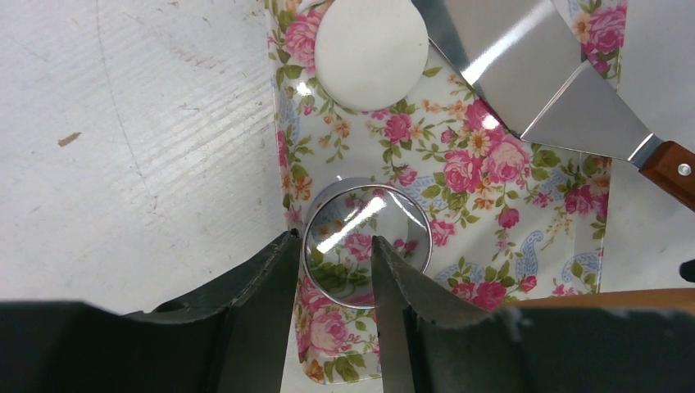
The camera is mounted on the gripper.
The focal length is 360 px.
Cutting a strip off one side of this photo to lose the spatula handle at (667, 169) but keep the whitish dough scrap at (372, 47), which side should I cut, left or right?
Right.
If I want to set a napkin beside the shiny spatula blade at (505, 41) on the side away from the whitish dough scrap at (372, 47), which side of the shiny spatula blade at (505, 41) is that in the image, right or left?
Right.
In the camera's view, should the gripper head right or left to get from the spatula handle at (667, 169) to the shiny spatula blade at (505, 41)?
Left.
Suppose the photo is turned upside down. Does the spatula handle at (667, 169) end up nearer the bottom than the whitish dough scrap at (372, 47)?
No.
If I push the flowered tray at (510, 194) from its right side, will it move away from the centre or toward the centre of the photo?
Toward the centre.
